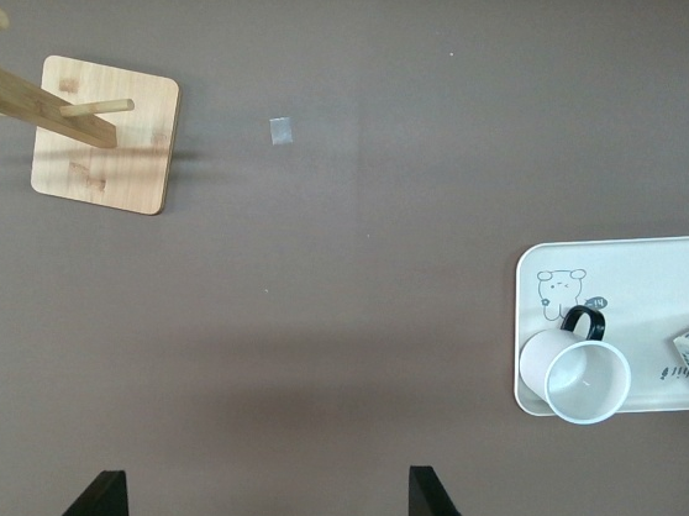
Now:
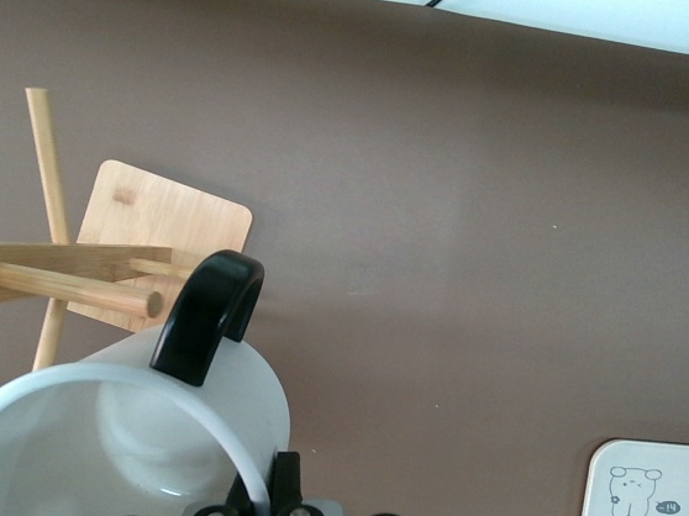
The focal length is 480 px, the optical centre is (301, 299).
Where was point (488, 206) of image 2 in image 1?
[387, 45]
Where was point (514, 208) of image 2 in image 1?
[411, 43]
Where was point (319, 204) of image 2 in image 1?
[235, 68]
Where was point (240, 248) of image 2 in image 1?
[172, 117]
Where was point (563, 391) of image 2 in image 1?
[482, 207]
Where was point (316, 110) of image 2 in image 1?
out of view
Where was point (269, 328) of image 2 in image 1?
[209, 184]
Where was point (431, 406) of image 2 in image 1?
[363, 236]
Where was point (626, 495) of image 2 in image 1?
[555, 297]
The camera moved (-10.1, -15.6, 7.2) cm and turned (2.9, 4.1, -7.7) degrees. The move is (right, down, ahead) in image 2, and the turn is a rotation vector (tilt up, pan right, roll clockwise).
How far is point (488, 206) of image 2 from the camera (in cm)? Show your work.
Match in image 1: (387, 45)
Lens distortion: small
Corrected for the turn = (387, 45) rotated by (-2.9, -4.1, 7.7) degrees = (381, 89)
Disparity in y = 89 - 206 = -117 px
Pixels from centre = 89 - 299 = -210 px
Depth = (focal length * move down - pixels from centre * move ahead) / disparity = (480 * (-15.6) - (-210) * 7.2) / (-117) = (-7488 - (-1512)) / (-117) = -5976 / (-117) = 51.1 cm
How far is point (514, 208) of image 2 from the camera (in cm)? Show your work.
Match in image 1: (411, 43)
Lens distortion: small
Corrected for the turn = (411, 43) rotated by (-2.9, -4.1, 7.7) degrees = (403, 91)
Disparity in y = 91 - 208 = -117 px
Pixels from centre = 91 - 299 = -208 px
Depth = (focal length * move down - pixels from centre * move ahead) / disparity = (480 * (-15.6) - (-208) * 7.2) / (-117) = (-7488 - (-1497.6)) / (-117) = -5990.4 / (-117) = 51.2 cm
